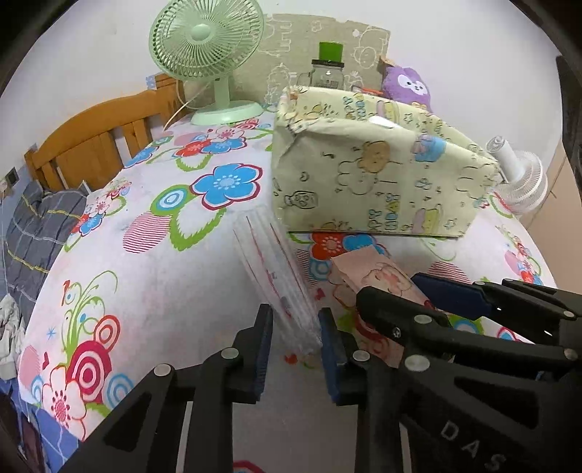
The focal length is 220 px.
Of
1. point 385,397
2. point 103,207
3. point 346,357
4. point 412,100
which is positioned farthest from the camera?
point 412,100

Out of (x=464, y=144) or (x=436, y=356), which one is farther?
(x=464, y=144)

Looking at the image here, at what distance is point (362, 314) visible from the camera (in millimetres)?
106

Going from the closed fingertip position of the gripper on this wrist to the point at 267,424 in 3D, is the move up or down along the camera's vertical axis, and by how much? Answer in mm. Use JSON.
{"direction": "down", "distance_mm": 58}

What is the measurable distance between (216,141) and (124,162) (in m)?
0.560

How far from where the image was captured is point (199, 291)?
5.86 inches

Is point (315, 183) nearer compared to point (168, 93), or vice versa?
point (315, 183)

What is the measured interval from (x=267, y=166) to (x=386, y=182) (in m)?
0.167

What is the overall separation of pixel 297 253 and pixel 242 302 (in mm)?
57

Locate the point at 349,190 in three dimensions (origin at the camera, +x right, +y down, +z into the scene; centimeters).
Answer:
(3.9, -4.4, 14.8)

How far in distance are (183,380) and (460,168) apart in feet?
0.686

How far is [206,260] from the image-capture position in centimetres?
16.7

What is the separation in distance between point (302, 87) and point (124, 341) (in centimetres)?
29.8

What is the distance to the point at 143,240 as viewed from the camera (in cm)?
17.9

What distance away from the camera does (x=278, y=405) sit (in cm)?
10.4

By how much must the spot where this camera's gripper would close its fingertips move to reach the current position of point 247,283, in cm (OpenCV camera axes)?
(-3.2, -1.4, 2.6)

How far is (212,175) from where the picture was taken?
24.9 cm

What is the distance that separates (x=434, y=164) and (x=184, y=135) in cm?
42.7

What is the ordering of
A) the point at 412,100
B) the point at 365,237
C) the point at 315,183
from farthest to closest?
the point at 412,100
the point at 365,237
the point at 315,183

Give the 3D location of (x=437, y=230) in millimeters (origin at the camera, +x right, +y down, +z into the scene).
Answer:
(137, -22, 181)

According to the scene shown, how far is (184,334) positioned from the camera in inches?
5.02

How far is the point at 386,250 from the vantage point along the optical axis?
18.1 cm

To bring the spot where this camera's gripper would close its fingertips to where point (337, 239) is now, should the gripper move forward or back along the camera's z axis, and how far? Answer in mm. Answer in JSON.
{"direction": "forward", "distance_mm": 56}

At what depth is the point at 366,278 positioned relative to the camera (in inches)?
4.82

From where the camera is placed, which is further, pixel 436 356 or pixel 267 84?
pixel 267 84

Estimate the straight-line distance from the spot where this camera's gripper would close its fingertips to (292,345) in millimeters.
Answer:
22

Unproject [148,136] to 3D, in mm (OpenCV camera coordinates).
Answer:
(-454, -368, 522)
